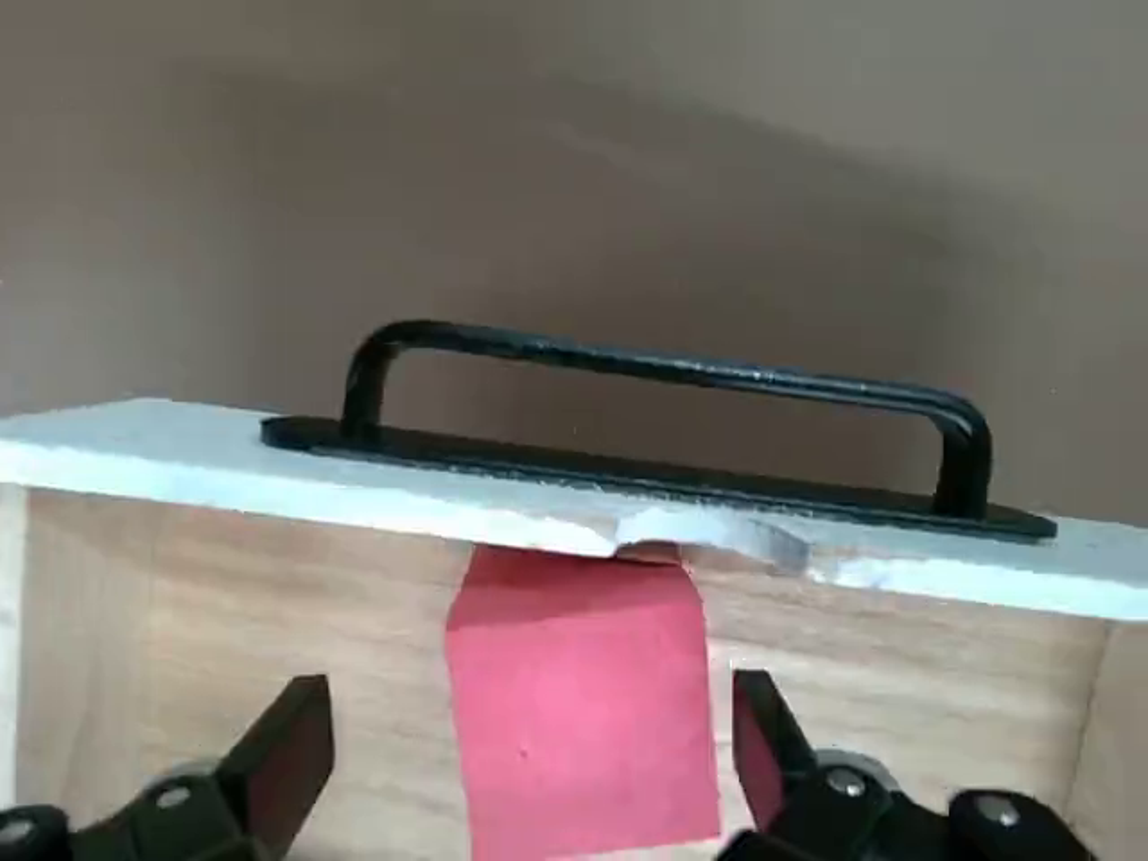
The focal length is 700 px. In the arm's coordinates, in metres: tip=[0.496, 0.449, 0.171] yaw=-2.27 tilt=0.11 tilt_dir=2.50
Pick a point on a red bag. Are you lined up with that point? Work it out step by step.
Red bag: at (578, 698)
Where the gripper would land: (538, 675)
Gap right in the picture: about 0.009 m
Gap up in the picture: about -0.006 m
Picture right, in the arm's axes = (cos(yaw), sin(yaw)) = (cos(-2.27), sin(-2.27)) = (-0.644, -0.765)
Picture up, in the arm's axes = (-sin(yaw), cos(yaw)) = (0.765, -0.644)
Move = gap right * picture right + gap up * picture up = 0.009 * (-0.644, -0.765) + (-0.006) * (0.765, -0.644) = (-0.010, -0.003) m
Goal = tip + move = (0.496, 0.449) + (-0.010, -0.003) = (0.486, 0.446) m
Length of the move = sqrt((-0.010)^2 + (-0.003)^2) = 0.010 m
Lined up (within 0.02 m)? 0.010 < 0.02, so yes
